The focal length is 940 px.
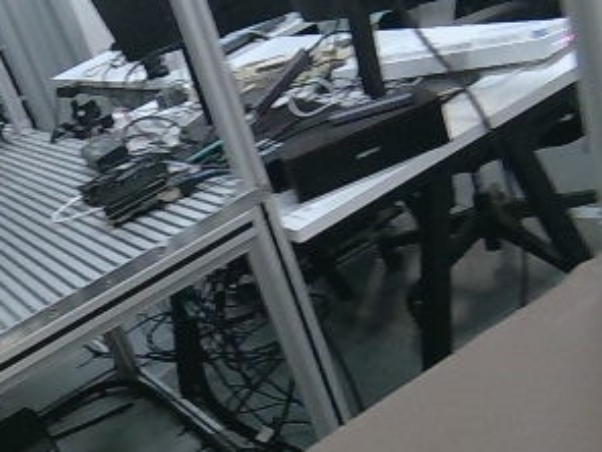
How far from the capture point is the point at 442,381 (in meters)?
0.69

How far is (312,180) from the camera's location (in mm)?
1282

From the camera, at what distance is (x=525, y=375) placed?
2.177 feet

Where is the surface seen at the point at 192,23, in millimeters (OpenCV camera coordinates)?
(-117, -214, 1025)

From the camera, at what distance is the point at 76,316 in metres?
1.03

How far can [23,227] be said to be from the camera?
1321 mm

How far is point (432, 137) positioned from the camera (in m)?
1.31

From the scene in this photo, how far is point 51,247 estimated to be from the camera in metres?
1.19

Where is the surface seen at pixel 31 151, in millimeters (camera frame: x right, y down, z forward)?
(-508, -143, 1759)

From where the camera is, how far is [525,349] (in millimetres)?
698

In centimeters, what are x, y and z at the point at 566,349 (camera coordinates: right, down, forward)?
(18.3, 8.7, 68.1)

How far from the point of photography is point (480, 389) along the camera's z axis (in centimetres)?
66.5
